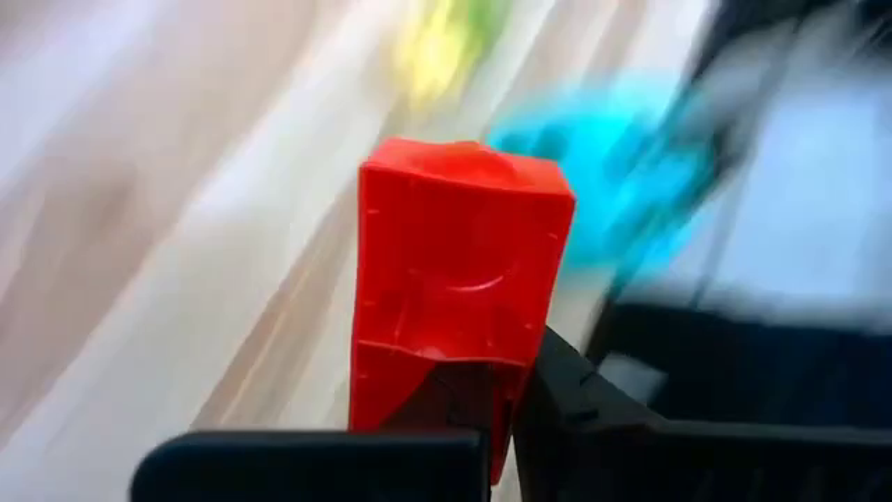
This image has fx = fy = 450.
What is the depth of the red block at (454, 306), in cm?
7.8
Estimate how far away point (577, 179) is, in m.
0.181
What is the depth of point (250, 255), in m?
0.177
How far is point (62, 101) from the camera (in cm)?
14.3
